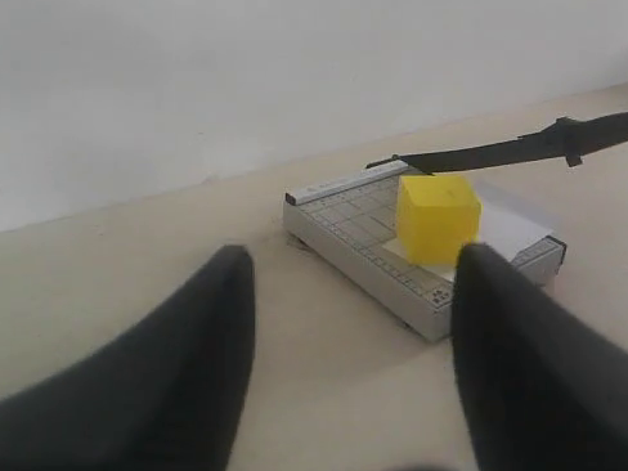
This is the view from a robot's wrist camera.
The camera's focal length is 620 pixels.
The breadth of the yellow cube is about 7.6 cm.
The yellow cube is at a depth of 53.4 cm.
